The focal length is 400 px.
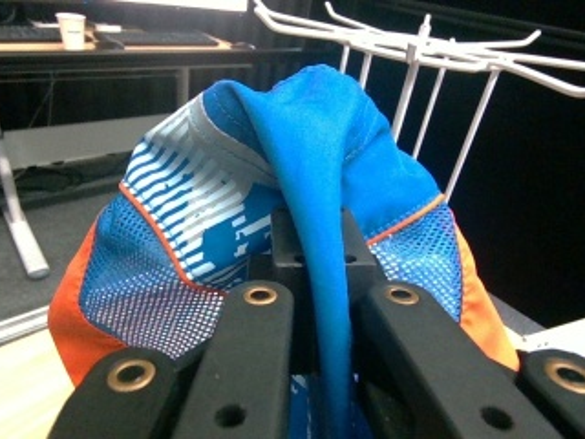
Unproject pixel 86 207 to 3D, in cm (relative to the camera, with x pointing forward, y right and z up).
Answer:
(175.7, -94.0, 5.4)

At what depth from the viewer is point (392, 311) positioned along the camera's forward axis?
0.07m

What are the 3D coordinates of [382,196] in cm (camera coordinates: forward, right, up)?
(12.5, 2.8, 0.7)

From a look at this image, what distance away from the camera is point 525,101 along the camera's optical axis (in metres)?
1.16

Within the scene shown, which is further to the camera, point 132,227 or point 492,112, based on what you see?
point 492,112

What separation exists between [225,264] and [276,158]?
0.04 meters

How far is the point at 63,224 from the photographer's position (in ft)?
5.36

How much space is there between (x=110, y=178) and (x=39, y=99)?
0.49m

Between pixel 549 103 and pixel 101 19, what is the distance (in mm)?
1473

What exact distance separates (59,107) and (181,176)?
1990 mm

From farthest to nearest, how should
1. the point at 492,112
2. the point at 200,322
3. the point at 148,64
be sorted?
the point at 492,112
the point at 148,64
the point at 200,322

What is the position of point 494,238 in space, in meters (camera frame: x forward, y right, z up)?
(1.327, 0.656, -0.063)

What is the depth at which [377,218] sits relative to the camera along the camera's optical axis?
123mm

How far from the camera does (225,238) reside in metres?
0.11

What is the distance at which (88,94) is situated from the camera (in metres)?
1.80

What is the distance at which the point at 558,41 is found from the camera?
104.4cm

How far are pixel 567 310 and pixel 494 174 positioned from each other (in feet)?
1.49

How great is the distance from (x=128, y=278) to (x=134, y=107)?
210.4 cm

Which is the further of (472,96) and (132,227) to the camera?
(472,96)

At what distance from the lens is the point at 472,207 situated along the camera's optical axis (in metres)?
1.36

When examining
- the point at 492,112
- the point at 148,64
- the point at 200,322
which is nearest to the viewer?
the point at 200,322

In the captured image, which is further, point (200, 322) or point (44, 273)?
point (44, 273)

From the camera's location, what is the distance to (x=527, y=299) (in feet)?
4.26
